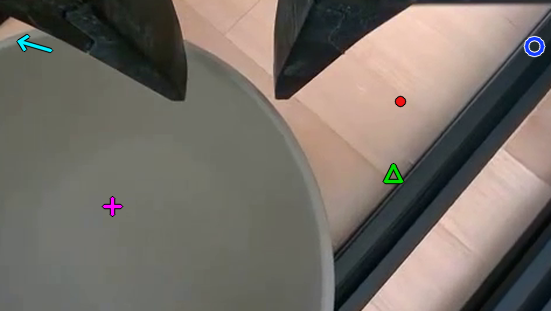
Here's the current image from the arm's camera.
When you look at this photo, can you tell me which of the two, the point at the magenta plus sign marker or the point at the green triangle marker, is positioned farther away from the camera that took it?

The point at the green triangle marker.

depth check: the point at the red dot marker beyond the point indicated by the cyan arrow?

Yep.

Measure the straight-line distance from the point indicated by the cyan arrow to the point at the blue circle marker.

20.8 cm.

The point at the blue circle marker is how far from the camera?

17.3 cm.

